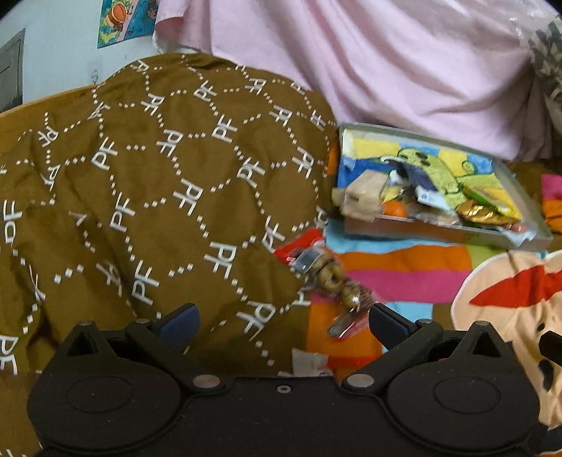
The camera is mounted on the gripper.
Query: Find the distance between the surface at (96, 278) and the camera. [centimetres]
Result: 14.2 centimetres.
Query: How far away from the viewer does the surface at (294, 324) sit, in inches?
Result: 9.0 inches.
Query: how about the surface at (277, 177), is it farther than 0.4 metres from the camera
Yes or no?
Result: No.
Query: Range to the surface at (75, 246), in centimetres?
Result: 14.4 centimetres.
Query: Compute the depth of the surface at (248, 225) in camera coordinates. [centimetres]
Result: 25.2 centimetres.
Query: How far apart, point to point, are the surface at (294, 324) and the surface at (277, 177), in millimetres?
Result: 157 millimetres.
